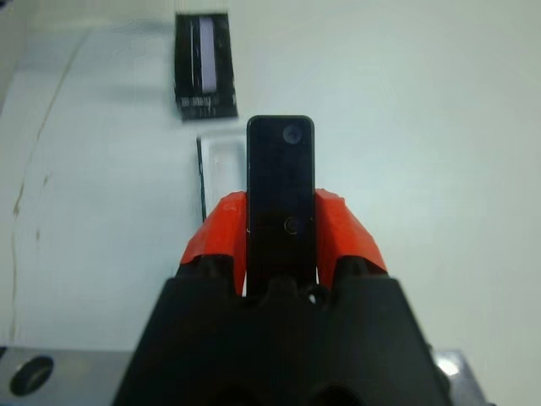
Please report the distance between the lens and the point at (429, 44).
About 11.4 inches
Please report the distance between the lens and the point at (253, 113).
About 9.6 inches
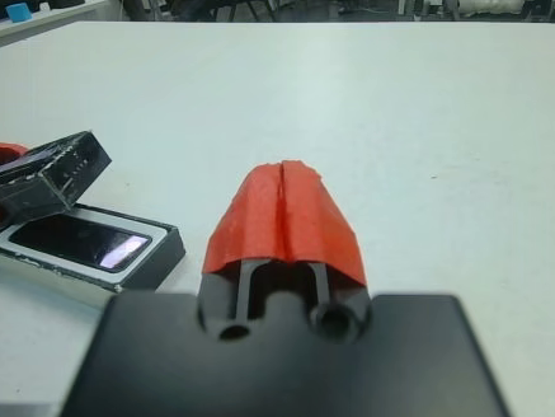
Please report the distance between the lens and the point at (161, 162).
About 12.5 inches
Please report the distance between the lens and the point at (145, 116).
About 15.9 inches
